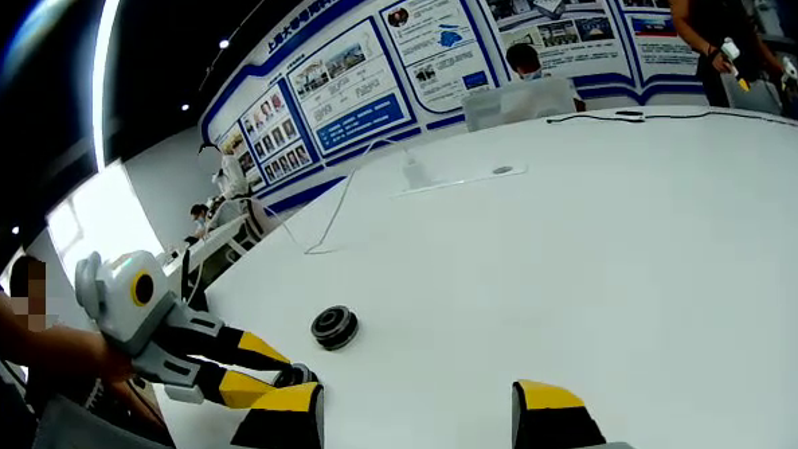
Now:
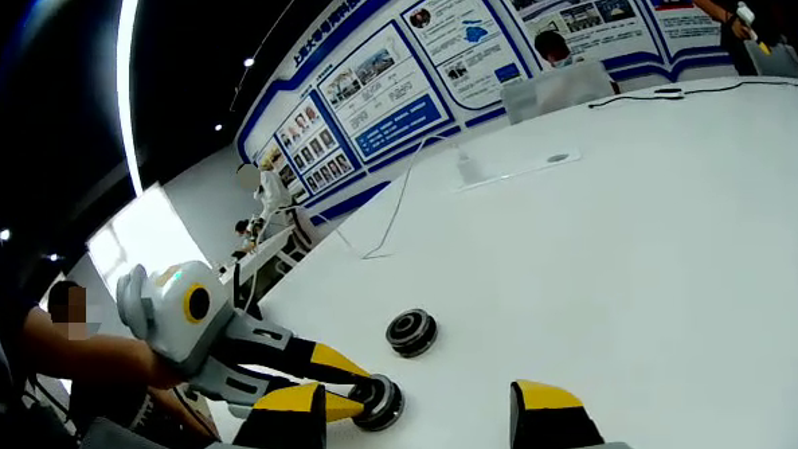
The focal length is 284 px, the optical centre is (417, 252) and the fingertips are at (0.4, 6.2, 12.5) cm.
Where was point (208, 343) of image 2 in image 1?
[151, 329]
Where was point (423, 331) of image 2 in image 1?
[344, 326]
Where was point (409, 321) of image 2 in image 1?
[332, 316]
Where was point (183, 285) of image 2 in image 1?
[131, 271]
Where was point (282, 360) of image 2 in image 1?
[215, 347]
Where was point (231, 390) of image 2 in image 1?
[167, 372]
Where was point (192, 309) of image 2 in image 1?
[138, 294]
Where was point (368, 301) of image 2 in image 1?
[304, 295]
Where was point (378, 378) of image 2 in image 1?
[298, 367]
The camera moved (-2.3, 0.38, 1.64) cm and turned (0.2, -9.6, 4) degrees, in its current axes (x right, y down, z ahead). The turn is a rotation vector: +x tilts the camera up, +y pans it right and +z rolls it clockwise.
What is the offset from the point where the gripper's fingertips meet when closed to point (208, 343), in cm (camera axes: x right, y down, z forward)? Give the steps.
In image 1: (151, 329)
Lens distortion: too large to triangulate
Estimated depth ≈ 16.1 cm
Right of the camera ≈ -15.5 cm
Down from the camera ≈ 6.8 cm
Offset = (right, down, depth) - fingertips = (-15.5, 6.8, 16.1) - (0.4, 6.2, 12.5) = (-15.9, 0.6, 3.6) cm
Is that point where the fingertips would close? no
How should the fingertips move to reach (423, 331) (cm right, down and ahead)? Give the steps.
In image 1: (344, 326)
Lens distortion: too large to triangulate
Estimated depth ≈ 22.2 cm
Right of the camera ≈ 0.5 cm
Down from the camera ≈ 6.4 cm
Offset = (right, down, depth) - fingertips = (0.5, 6.4, 22.2) - (0.4, 6.2, 12.5) = (0.1, 0.2, 9.7) cm
Is that point where the fingertips would close? no
